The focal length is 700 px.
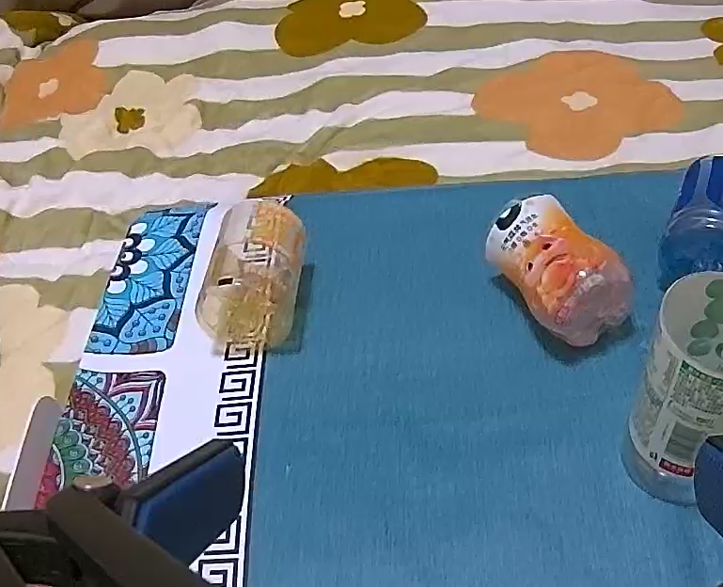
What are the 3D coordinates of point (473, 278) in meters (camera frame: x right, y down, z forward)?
(0.073, -0.009, 0.454)

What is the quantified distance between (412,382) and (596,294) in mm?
116

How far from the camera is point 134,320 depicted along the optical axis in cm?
46.8

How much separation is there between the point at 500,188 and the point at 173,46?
0.876 m

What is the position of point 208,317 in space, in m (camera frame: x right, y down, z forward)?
(-0.092, 0.014, 0.414)

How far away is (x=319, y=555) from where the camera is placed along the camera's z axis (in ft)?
1.094

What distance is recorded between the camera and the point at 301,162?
910mm

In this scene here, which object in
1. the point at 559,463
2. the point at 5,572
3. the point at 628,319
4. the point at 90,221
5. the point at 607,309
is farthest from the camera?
the point at 90,221

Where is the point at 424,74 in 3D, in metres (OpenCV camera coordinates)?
(0.088, -0.325, 1.007)

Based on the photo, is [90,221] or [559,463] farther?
[90,221]

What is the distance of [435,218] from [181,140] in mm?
620

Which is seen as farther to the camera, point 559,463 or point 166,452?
point 166,452

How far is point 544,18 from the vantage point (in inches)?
43.05

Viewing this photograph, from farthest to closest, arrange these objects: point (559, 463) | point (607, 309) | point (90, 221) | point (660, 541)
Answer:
point (90, 221) > point (607, 309) > point (559, 463) > point (660, 541)

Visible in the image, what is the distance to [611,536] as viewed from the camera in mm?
314

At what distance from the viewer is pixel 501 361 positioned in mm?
402

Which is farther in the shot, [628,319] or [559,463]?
[628,319]

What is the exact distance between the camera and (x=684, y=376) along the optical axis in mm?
262

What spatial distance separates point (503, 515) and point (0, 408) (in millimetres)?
561

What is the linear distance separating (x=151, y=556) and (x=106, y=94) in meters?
1.186

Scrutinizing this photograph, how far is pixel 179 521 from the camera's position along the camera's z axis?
0.392ft

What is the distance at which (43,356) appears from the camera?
2.345 feet

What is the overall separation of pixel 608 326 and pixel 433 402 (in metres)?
0.111
